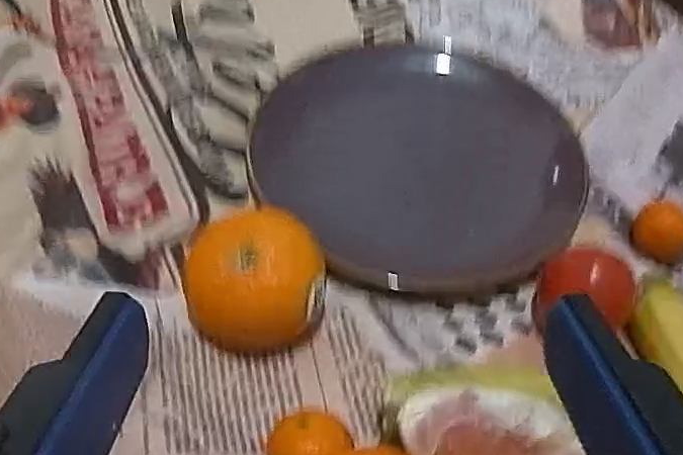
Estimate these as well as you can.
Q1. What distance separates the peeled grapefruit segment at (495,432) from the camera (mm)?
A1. 186 mm.

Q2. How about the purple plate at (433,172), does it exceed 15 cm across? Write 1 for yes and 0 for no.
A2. 1

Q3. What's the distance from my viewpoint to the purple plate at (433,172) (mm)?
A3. 355 mm.

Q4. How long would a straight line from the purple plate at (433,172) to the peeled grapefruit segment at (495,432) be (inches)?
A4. 7.3 in.

